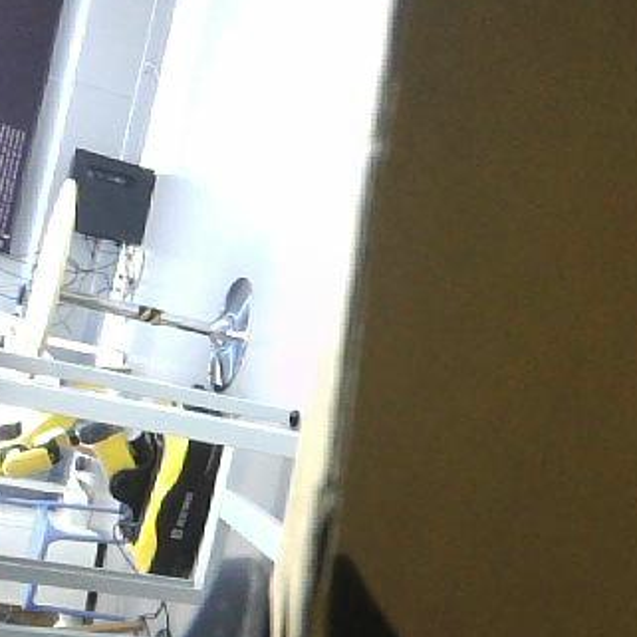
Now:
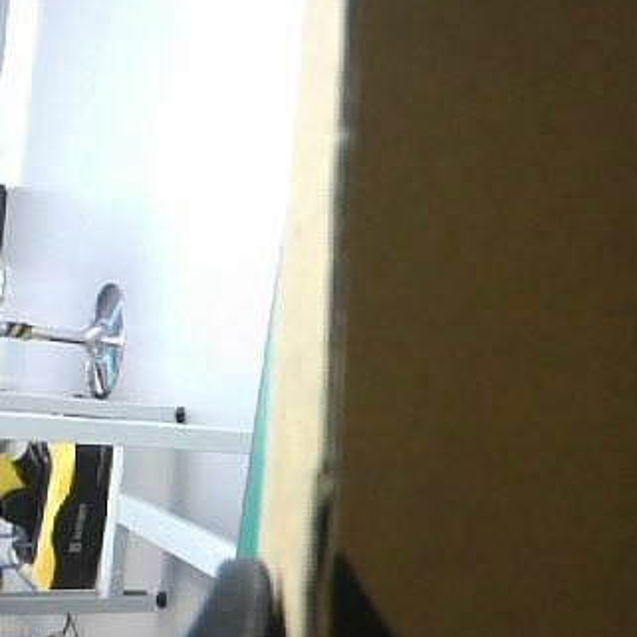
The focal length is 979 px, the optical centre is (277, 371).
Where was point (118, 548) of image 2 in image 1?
[216, 542]
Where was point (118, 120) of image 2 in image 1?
[269, 117]
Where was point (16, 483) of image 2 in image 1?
[129, 463]
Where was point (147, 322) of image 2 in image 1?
[272, 321]
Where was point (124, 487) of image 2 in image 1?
[229, 484]
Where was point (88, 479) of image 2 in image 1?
[196, 470]
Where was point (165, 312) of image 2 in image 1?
[291, 313]
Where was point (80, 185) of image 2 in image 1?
[224, 178]
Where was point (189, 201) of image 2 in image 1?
[329, 205]
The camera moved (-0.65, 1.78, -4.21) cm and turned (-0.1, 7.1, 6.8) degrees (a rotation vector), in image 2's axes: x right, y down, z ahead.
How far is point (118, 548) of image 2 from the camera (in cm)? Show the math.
Match in image 1: (216, 542)
Lens distortion: small
Without the rotation = (216, 542) rotated by (0.1, -7.1, -6.8) degrees = (114, 556)
Disparity in y = 556 - 548 = 8 px, too small to triangulate
Estimated depth ≈ 335.7 cm
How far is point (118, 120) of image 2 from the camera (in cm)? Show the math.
Match in image 1: (269, 117)
Lens distortion: small
Without the rotation = (269, 117) rotated by (0.1, -7.1, -6.8) degrees = (117, 122)
Disparity in y = 122 - 120 = 2 px, too small to triangulate
Estimated depth ≈ 419.3 cm
